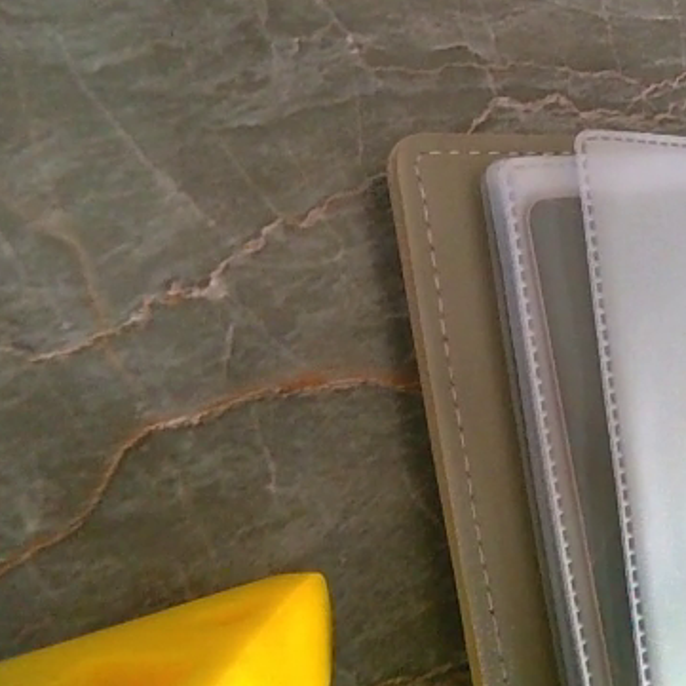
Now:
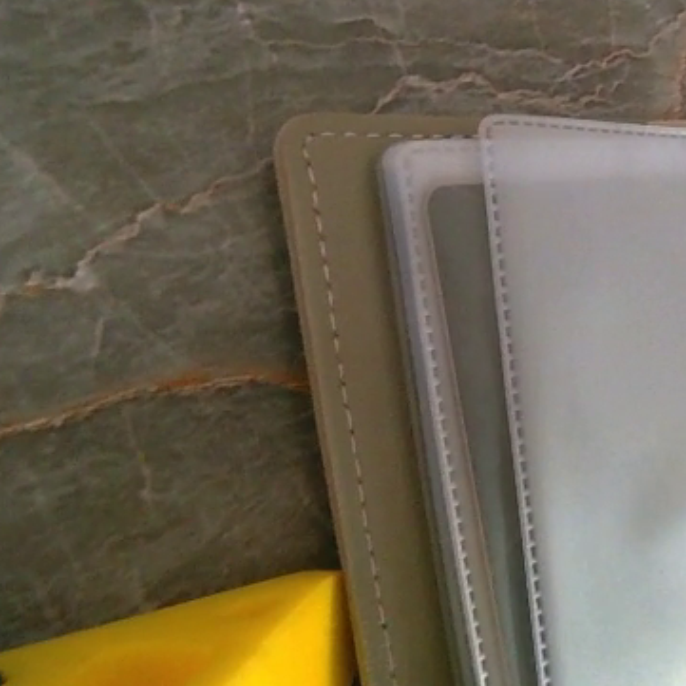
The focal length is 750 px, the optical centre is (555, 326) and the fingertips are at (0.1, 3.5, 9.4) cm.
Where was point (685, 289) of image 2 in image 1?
out of view
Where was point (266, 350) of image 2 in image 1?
[376, 354]
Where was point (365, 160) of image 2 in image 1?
[469, 176]
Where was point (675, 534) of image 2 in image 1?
out of view
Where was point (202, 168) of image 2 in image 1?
[318, 185]
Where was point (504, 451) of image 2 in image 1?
[602, 448]
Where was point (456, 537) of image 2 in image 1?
[558, 528]
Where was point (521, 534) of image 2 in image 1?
[620, 526]
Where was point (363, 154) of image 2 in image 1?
[467, 171]
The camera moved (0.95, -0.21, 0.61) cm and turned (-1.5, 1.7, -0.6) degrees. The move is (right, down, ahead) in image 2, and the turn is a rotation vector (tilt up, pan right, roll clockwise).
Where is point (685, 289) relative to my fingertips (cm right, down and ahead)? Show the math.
In image 1: out of view, so can't triangulate
Depth: about 11.1 cm
Right of the camera = (x - centre x) * depth / focal length = (685 - 555) * 11.1 / 750 = 1.9 cm
Down from the camera = (y - centre y) * depth / focal length = (289 - 326) * 11.1 / 750 = -0.5 cm
From the fingertips = (right, down, depth) - fingertips = (1.9, -0.5, 11.1) - (0.1, 3.5, 9.4) = (1.8, -4.0, 1.7) cm
Between the fingers? no
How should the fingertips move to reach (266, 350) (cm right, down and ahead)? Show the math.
In image 1: (376, 354)
Lens distortion: small
Without the rotation = (376, 354) rotated by (1.5, -1.7, 0.6) degrees = (352, 332)
Shift in x = 352 - 266 = 86 px
Pixels from centre = 352 - 555 = -203 px
Depth = (focal length * move right - pixels from centre * move ahead) / shift = (750 * 0.95 - (-203) * 0.61) / 86 = (712.5 - (-123.83)) / 86 = 836.33 / 86 = 9.7 cm
Right of the camera = (x - centre x) * depth / focal length = (266 - 555) * 9.7 / 750 = -3.7 cm
Down from the camera = (y - centre y) * depth / focal length = (350 - 326) * 9.7 / 750 = 0.3 cm
From the fingertips = (right, down, depth) - fingertips = (-3.7, 0.3, 9.7) - (0.1, 3.5, 9.4) = (-3.8, -3.2, 0.3) cm
Between the fingers? no
